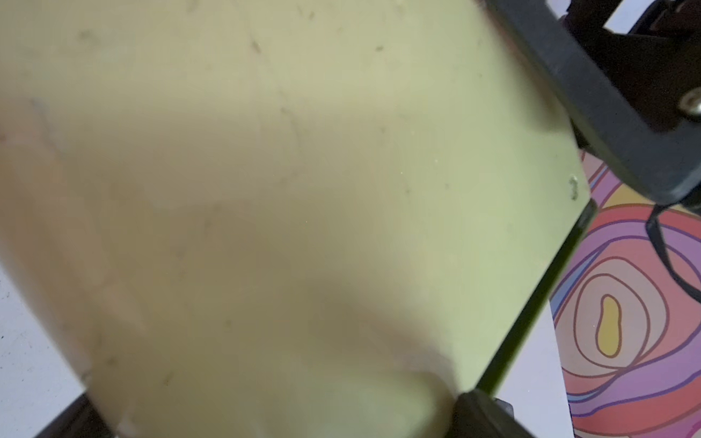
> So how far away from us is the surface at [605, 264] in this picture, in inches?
~24.6 inches.
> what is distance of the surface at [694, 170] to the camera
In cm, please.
~12.3 centimetres.
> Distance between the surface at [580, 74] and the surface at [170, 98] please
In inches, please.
~4.3 inches.
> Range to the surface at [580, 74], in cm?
~11.2 centimetres.
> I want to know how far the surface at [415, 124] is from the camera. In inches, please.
~3.9 inches.
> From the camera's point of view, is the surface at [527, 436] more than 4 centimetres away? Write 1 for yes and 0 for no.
1
